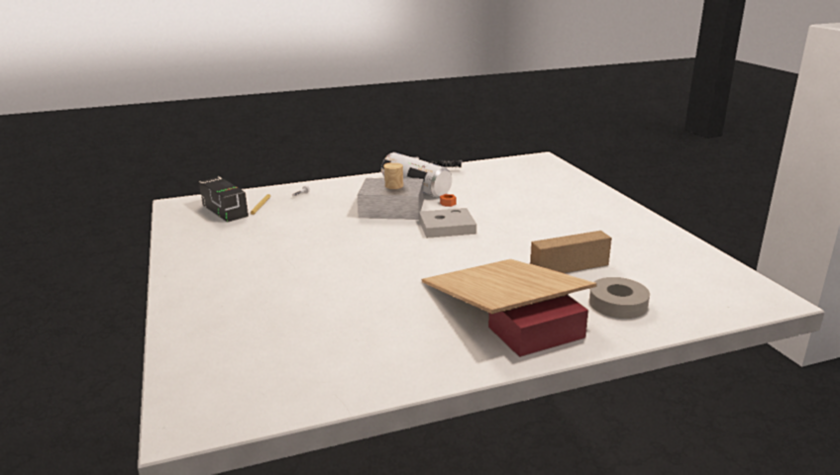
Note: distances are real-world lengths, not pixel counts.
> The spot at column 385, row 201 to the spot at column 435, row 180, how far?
4 inches
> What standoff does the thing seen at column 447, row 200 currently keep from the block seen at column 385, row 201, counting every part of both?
1 inch
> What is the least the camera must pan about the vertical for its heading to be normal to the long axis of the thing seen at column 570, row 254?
19 deg
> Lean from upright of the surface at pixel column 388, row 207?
0 deg
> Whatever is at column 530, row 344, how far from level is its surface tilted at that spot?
90 deg
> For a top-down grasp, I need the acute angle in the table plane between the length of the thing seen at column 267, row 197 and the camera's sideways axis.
82 deg
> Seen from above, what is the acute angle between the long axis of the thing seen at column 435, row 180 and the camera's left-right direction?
45 deg
